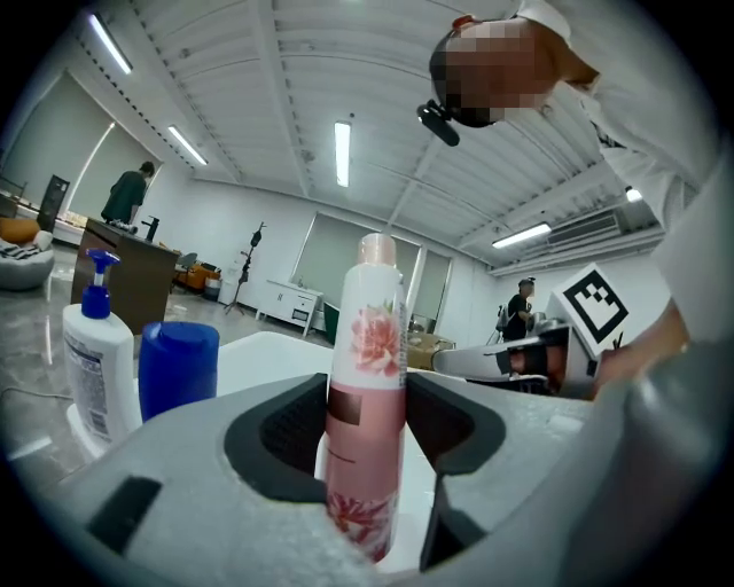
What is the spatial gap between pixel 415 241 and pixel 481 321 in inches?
107.05

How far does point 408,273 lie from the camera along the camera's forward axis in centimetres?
398.7

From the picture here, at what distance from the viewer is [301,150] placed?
2.294m

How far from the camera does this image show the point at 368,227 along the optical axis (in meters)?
3.910

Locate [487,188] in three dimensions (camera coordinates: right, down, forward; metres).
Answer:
(1.792, -1.499, 2.062)

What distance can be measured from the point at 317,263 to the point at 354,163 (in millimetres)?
2126

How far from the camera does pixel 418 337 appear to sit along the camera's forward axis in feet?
8.770

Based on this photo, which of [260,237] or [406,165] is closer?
[406,165]

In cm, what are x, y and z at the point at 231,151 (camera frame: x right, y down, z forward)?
(-276.8, -278.5, 239.5)

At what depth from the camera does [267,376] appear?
41.5 cm

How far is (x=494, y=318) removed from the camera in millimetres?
4083

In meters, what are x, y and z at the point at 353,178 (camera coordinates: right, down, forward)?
(-0.249, -1.992, 2.798)

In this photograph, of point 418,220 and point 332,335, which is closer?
point 332,335

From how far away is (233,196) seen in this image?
336.6cm

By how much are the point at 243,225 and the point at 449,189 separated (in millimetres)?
4308

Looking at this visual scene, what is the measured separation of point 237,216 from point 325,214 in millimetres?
2138

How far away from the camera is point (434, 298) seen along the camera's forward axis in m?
4.025

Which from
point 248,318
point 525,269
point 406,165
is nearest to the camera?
point 406,165

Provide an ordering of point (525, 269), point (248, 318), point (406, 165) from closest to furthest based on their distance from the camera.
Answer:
point (406, 165)
point (248, 318)
point (525, 269)

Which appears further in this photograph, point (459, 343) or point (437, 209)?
point (459, 343)

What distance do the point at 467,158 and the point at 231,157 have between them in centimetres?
442.0

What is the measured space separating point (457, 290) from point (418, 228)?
70.89 inches

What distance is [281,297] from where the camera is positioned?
2927 mm
